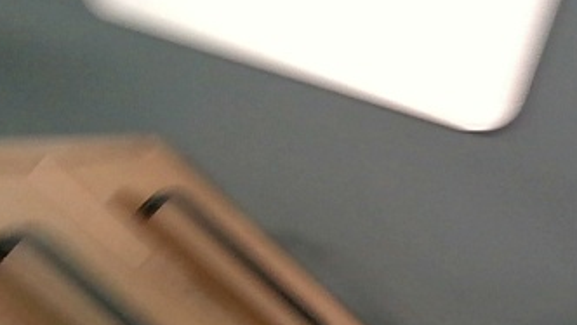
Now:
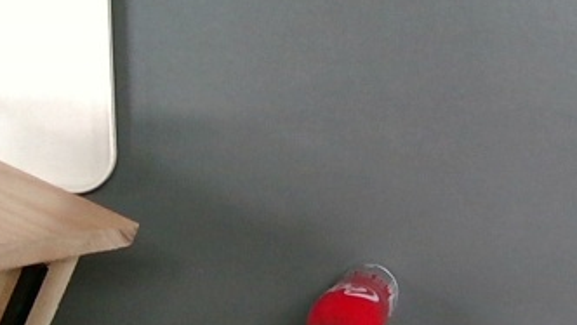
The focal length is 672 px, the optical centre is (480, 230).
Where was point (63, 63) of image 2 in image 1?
[499, 1]
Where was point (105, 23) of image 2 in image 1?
out of view
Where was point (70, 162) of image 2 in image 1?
[468, 96]
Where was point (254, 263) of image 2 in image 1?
out of view
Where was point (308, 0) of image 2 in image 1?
out of view
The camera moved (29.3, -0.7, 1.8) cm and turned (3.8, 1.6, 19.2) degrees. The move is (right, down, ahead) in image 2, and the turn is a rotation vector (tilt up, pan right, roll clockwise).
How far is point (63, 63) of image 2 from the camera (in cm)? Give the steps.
Same point in image 1: (499, 1)
Lens distortion: small
With the camera's turn undone = (499, 1) rotated by (-3.8, -1.6, -19.2) degrees = (413, 58)
Parallax in x = 413 − 63 = 350 px
Pixels from centre = 413 − 480 = -67 px
Depth = (focal length × move right − pixels from centre × move ahead) / parallax = (672 × 29.3 − (-67) × 1.8) / 350 = (19689.6 − (-120.6)) / 350 = 19810.2 / 350 = 56.6 cm
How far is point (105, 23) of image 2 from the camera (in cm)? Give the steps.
Same point in image 1: out of view, so can't triangulate
Depth ≈ 55.8 cm
